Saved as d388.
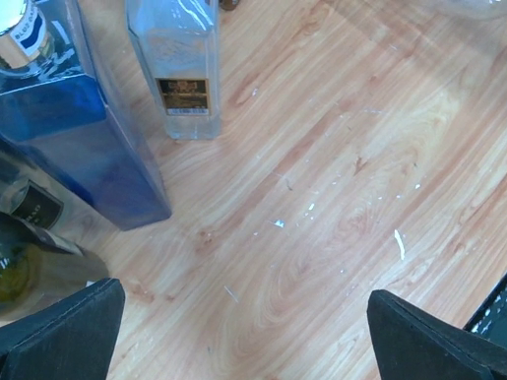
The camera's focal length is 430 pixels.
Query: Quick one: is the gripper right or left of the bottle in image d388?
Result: Right.
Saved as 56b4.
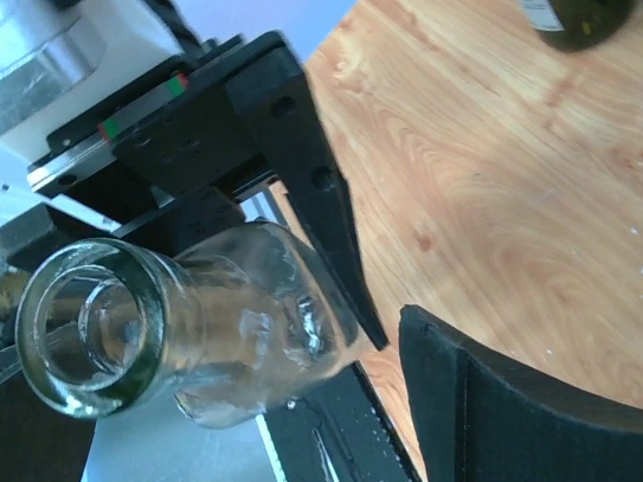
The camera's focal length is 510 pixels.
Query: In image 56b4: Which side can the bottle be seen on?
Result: Right.
